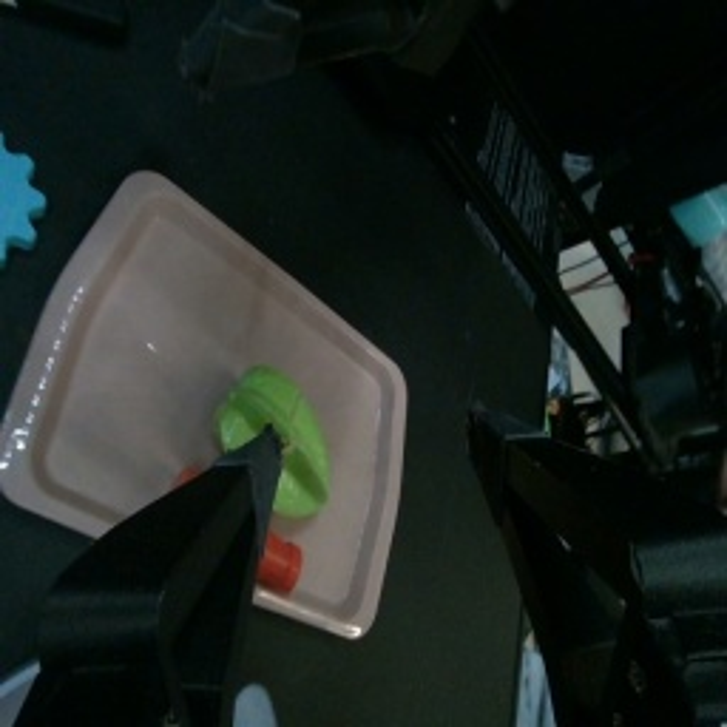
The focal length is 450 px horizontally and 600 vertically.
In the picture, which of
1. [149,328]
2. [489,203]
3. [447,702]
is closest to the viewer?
[149,328]

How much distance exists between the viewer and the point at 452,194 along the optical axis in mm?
448

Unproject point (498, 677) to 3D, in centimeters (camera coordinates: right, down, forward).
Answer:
(10.6, 18.5, 35.0)

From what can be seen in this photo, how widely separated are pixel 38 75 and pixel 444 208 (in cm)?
32.1

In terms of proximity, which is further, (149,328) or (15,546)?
(149,328)

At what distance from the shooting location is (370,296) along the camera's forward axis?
1.166ft

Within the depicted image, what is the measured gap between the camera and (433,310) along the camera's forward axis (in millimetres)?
392

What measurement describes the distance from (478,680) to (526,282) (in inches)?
12.04

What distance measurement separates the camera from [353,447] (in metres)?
0.313

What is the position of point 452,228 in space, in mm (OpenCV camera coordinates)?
(86, -101, 434)

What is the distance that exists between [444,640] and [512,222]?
1.029 ft

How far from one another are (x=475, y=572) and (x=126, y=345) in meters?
0.283

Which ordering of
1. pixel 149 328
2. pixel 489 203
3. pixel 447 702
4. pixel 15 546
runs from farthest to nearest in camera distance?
pixel 489 203, pixel 447 702, pixel 149 328, pixel 15 546

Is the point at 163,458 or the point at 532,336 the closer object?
the point at 163,458

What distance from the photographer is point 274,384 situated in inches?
9.90

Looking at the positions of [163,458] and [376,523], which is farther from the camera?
[376,523]

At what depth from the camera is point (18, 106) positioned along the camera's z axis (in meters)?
0.243

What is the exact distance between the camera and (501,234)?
472 mm

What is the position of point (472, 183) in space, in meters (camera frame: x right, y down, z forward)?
(0.109, -0.139, 0.448)

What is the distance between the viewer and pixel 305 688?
0.262 meters

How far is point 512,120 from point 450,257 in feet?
0.622

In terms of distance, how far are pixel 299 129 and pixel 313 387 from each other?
0.527ft

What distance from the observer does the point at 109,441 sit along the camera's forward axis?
228mm
